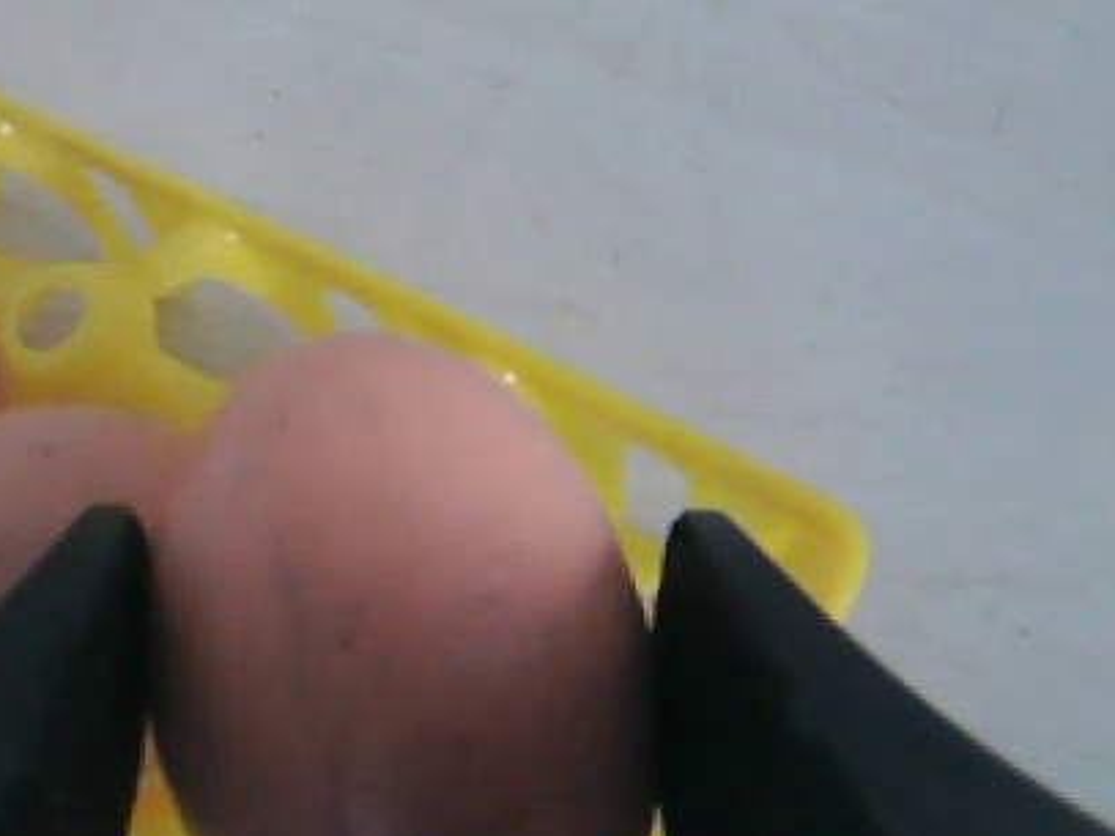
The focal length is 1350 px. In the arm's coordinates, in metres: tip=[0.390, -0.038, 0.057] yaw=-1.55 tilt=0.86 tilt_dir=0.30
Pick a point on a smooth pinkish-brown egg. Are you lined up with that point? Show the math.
Smooth pinkish-brown egg: pixel (393, 442)
Spot straight below the gripper: (410, 608)
Error right in the picture ≈ 0.003 m
Error up in the picture ≈ 0.010 m
Picture right, in the arm's axes = (cos(yaw), sin(yaw)) = (cos(-1.55), sin(-1.55)) = (0.021, -1.000)
Picture up, in the arm's axes = (-sin(yaw), cos(yaw)) = (1.000, 0.021)
Move = error right * picture right + error up * picture up = 0.003 * (0.021, -1.000) + 0.010 * (1.000, 0.021) = (0.010, -0.003) m
Target = tip + move = (0.390, -0.038) + (0.010, -0.003) = (0.400, -0.041) m
Distance to move = sqrt(0.010^2 + (-0.003)^2) = 0.010 m
Lined up (within 0.02 m)? 0.010 < 0.02, so yes
